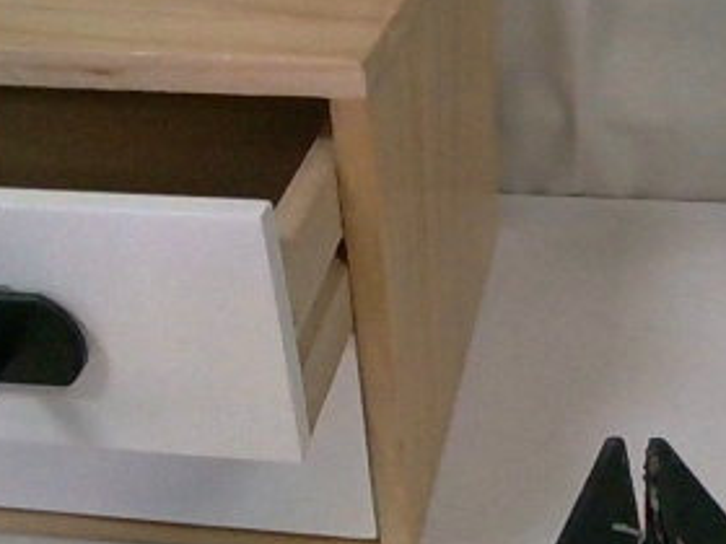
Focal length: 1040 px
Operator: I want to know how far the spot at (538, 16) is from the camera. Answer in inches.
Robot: 22.0
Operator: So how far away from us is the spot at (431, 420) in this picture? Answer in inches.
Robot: 16.9
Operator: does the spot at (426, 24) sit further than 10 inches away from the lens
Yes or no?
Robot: Yes
